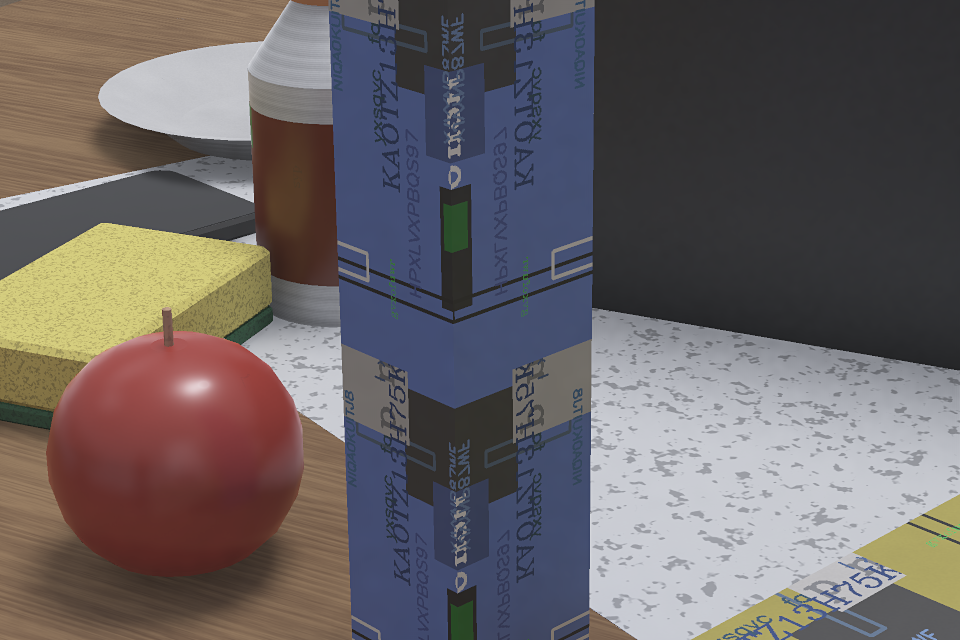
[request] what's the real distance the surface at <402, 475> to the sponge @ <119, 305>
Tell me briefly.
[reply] approx 8.5 inches
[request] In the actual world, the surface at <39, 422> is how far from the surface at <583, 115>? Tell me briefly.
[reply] About 10.1 inches, straight-line.
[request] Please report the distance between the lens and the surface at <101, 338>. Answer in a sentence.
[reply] It's about 26.8 inches away.
